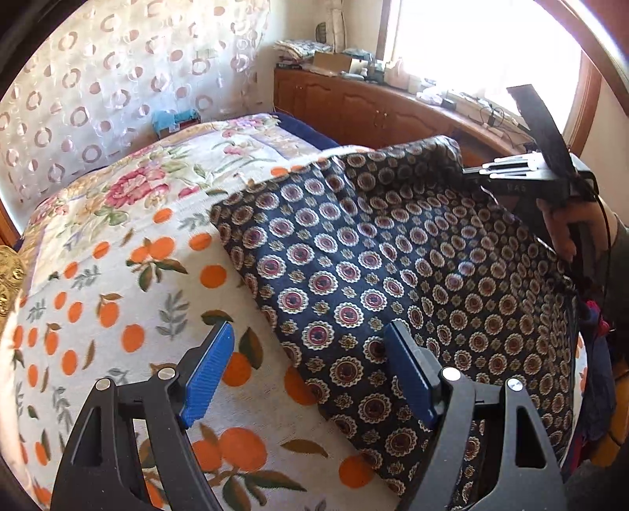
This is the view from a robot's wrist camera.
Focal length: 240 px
larger camera distance the point at column 468, row 219 or the point at column 148, row 375 - the point at column 468, row 219
the point at column 473, row 320 vs the point at column 493, row 194 closest - the point at column 473, row 320
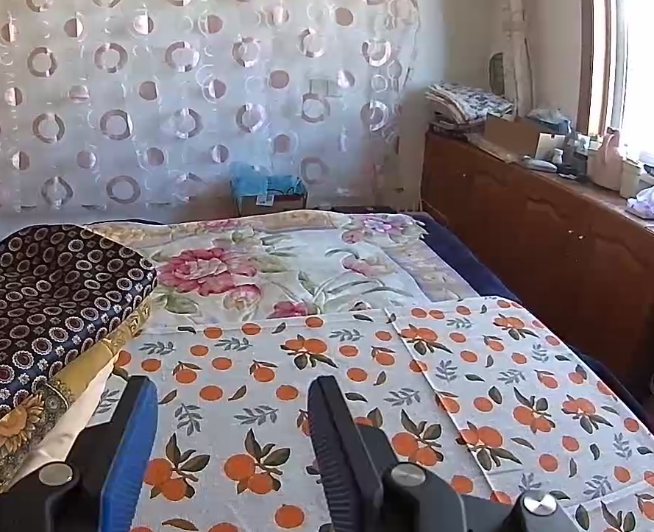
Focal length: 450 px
the point at column 237, row 171 vs the point at column 279, row 460 closest - the point at column 279, row 460
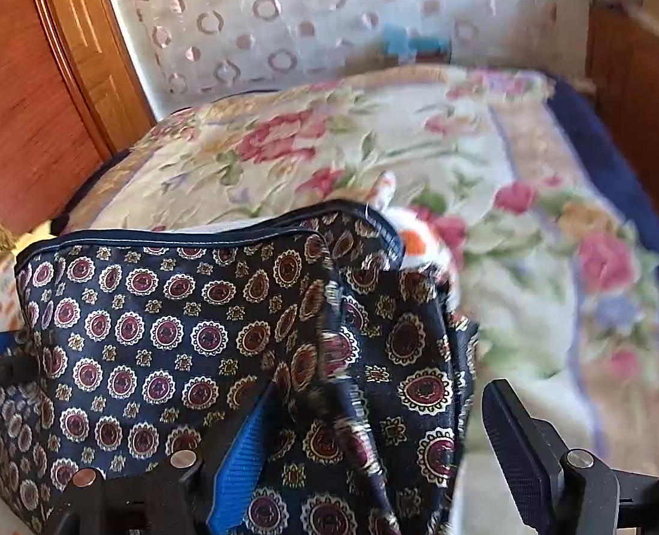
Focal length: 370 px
the point at column 505, row 532 vs the point at column 496, row 68 closest - the point at column 505, row 532
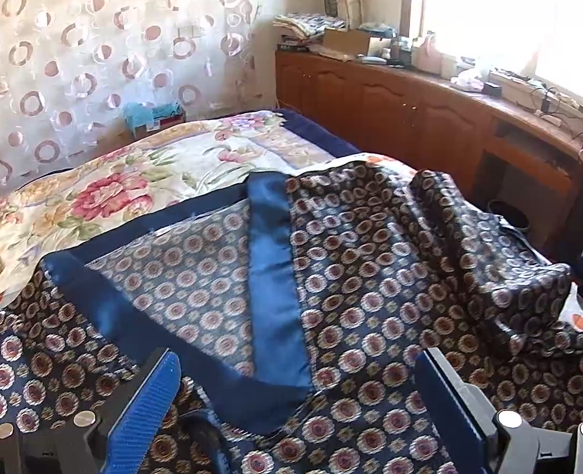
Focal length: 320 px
the point at column 219, row 263 vs the point at column 309, row 449 closest - the point at column 309, row 449
